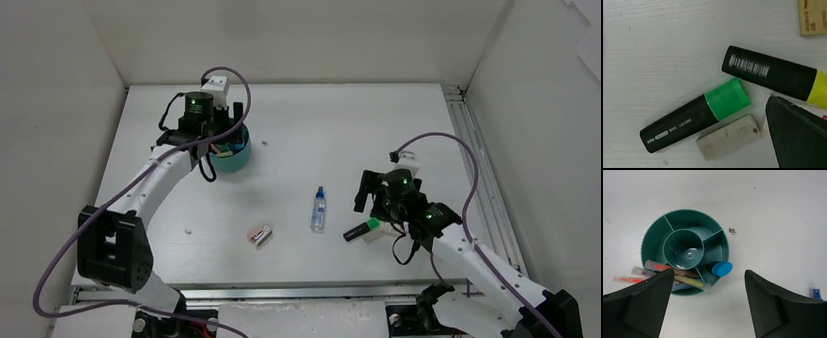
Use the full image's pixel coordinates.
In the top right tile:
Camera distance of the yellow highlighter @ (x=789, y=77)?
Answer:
Approximately 22.3 centimeters.
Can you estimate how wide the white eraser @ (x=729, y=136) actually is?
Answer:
Approximately 2.3 centimeters.
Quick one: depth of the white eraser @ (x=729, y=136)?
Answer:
Approximately 24.1 centimeters.
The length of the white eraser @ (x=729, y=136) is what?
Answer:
Approximately 5.3 centimeters.
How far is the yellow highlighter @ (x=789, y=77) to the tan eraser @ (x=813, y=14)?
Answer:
Approximately 5.3 centimeters.
